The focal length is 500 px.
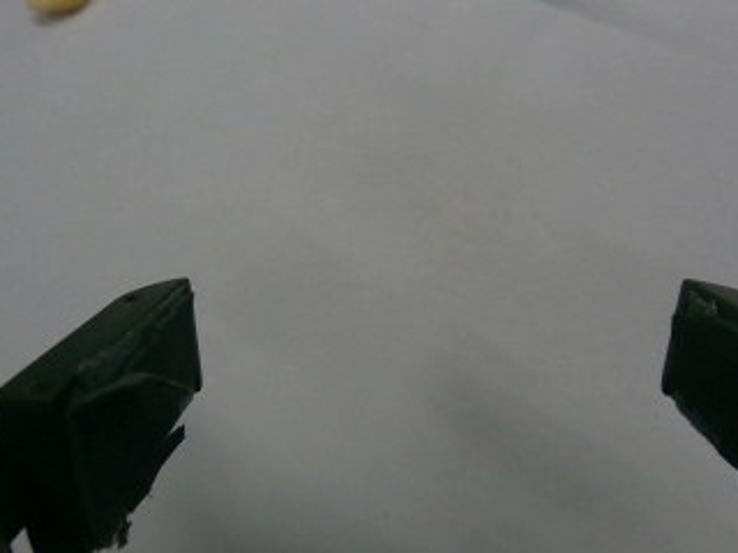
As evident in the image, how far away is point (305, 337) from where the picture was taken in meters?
0.165

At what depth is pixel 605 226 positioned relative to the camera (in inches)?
6.58

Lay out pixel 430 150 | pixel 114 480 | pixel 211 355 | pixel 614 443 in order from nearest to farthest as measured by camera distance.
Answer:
1. pixel 114 480
2. pixel 614 443
3. pixel 211 355
4. pixel 430 150

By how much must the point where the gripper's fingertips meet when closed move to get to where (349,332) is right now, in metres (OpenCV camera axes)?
(-0.018, 0.012, 0.051)

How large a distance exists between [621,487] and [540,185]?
100mm

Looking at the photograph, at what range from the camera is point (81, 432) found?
62 mm

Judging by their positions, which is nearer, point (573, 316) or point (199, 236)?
point (573, 316)

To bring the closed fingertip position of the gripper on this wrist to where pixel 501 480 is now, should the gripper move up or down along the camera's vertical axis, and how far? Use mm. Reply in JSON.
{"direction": "down", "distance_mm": 52}

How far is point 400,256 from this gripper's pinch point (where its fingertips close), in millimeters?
61

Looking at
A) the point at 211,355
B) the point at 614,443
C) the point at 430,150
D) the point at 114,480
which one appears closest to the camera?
the point at 114,480

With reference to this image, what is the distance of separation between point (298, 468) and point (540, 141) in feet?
0.461

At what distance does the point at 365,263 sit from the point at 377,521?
0.263 feet

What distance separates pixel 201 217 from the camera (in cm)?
18.8

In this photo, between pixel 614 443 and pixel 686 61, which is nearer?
pixel 614 443

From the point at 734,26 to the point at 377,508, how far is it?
8.89 inches

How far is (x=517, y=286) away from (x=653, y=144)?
0.251 feet

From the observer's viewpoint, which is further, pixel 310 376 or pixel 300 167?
pixel 300 167

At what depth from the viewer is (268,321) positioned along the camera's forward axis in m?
0.168

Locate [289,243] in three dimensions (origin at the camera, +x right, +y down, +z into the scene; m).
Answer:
(-0.028, -0.012, 0.179)

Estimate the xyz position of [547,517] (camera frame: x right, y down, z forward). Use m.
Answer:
(0.049, 0.066, 0.136)

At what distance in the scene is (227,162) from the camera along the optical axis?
196mm

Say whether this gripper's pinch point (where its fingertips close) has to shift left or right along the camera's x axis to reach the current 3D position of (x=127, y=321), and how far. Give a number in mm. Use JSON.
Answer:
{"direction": "left", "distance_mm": 48}

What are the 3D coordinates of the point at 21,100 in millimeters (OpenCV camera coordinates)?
(-152, -78, 222)

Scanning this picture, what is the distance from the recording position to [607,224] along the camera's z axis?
168mm

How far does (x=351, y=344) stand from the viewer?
0.531 feet

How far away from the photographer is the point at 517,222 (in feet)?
0.564

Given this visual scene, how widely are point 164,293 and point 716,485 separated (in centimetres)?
14.9
